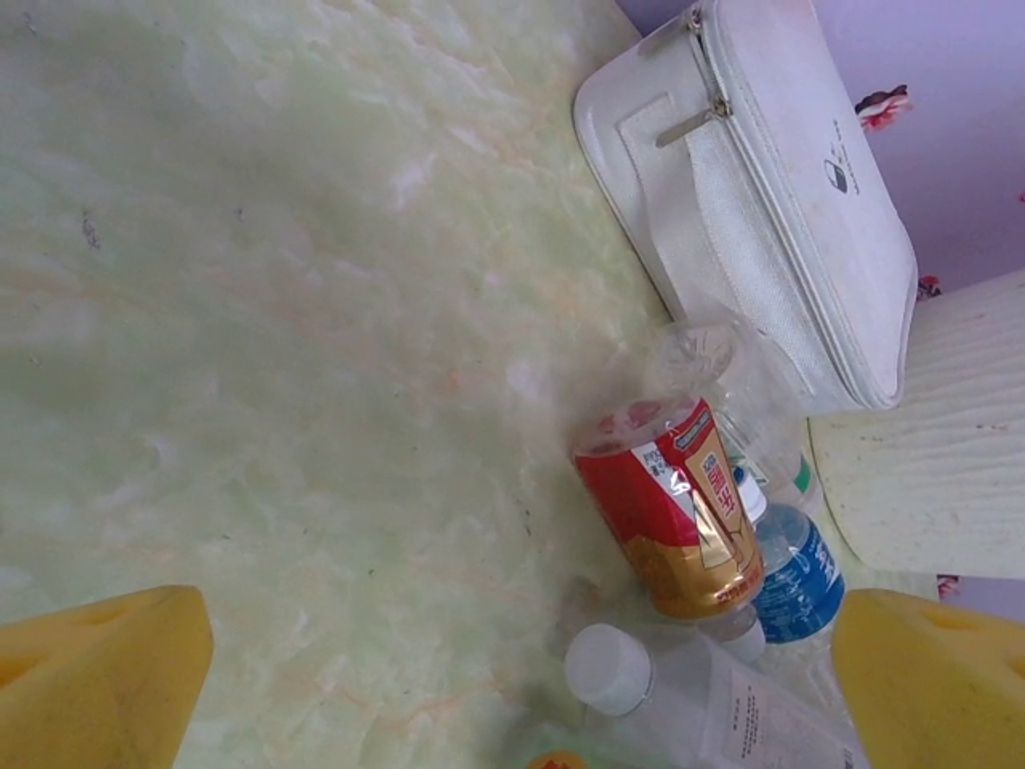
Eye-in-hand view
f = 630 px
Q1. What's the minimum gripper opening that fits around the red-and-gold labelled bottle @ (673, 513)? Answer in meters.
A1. 0.060

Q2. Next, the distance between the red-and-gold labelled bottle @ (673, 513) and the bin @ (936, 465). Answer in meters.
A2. 0.289

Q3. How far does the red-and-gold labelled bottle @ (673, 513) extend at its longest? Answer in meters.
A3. 0.102

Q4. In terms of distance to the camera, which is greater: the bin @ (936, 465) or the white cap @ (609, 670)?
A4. bin

